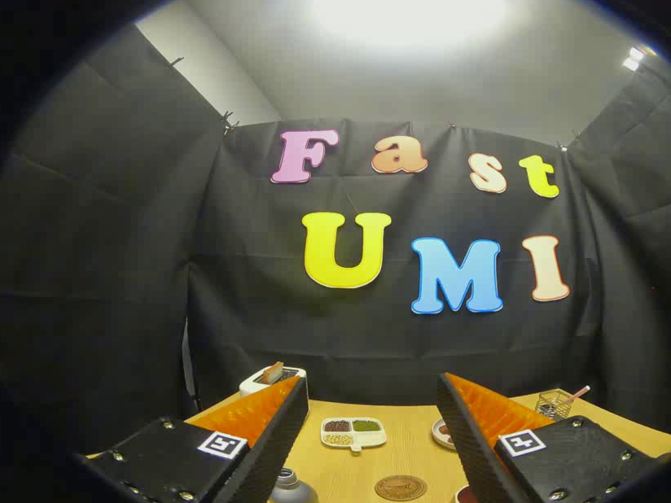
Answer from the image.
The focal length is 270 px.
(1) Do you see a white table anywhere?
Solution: no
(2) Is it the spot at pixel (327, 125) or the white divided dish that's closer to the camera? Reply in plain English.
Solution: Comparing the spot at pixel (327, 125) with the white divided dish, the nearer to the camera is the white divided dish.
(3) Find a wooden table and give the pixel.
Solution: (366, 469)
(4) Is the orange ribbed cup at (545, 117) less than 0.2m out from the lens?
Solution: I can't see the orange ribbed cup here.
